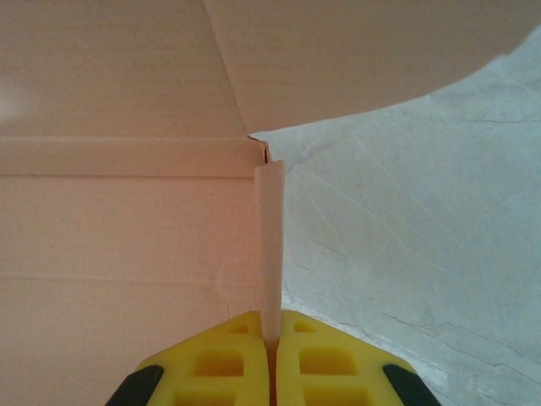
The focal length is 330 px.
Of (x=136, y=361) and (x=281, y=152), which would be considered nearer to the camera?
(x=136, y=361)

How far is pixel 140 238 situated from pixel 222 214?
3.2 centimetres

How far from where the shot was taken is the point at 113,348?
4.85 inches

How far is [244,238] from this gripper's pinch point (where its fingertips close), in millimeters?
34

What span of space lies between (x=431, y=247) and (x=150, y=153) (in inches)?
4.98

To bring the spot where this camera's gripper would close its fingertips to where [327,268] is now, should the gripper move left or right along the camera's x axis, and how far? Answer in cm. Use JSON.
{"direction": "right", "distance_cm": 3.1}

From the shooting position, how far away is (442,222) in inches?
5.79

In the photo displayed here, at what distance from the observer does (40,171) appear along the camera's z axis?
0.124m

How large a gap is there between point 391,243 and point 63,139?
0.146 m

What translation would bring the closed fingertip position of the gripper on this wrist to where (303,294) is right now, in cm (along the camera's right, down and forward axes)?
(2.0, 1.6, 9.5)

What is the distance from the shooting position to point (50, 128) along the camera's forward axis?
118 millimetres

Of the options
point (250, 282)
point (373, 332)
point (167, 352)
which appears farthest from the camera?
point (373, 332)

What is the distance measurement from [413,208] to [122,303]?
0.129m

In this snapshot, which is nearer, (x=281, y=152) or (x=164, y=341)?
(x=164, y=341)

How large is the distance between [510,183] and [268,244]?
116 mm

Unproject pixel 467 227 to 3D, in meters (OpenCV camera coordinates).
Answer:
(0.087, 0.010, 0.142)

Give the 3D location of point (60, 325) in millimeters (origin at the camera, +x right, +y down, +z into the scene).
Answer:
(-78, 46, 125)

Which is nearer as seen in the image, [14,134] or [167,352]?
[167,352]

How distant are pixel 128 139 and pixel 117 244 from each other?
0.038 m

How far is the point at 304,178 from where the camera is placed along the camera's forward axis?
0.586 feet

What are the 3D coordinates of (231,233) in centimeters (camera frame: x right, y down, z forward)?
(-1.2, 1.0, 11.7)

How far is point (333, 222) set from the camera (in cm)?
17.3

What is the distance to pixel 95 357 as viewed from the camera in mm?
124

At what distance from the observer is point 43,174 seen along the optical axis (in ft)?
0.408

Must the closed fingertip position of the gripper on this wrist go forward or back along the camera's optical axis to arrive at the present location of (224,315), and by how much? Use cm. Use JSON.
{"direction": "forward", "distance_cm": 2.5}

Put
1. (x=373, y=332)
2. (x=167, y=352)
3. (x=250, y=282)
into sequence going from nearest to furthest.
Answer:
(x=167, y=352), (x=250, y=282), (x=373, y=332)

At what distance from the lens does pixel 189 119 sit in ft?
0.383
